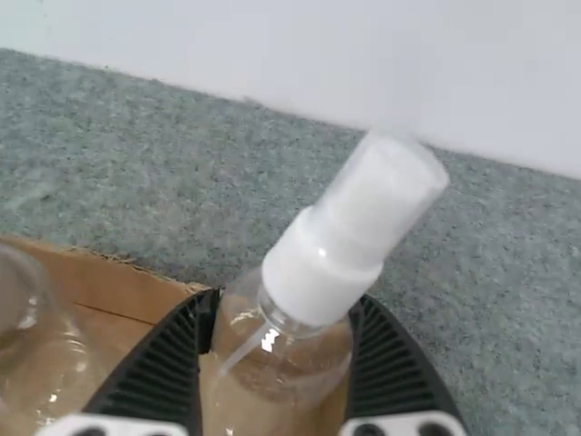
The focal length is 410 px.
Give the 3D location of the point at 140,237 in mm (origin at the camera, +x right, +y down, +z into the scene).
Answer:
(-98, 12, 255)

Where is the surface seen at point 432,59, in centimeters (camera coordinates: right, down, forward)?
(9.0, -10.7, 27.5)

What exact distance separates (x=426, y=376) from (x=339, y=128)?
0.267m

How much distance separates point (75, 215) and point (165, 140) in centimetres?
8.0

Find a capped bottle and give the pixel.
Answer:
[322, 272]

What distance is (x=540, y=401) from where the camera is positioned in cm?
24.0

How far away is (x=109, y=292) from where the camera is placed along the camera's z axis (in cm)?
21.7

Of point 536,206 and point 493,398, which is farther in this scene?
point 536,206

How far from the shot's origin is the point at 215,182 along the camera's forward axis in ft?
0.934

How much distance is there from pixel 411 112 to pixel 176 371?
0.909 ft

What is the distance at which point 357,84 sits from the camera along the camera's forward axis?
0.298m

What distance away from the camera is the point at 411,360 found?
0.093 meters

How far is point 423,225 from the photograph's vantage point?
0.299 m

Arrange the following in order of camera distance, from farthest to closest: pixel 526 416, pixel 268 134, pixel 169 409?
1. pixel 268 134
2. pixel 526 416
3. pixel 169 409

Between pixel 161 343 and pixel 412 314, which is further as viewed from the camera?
pixel 412 314

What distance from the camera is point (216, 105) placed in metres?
0.319

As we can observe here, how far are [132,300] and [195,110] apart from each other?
0.160 meters

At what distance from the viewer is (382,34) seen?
0.867ft
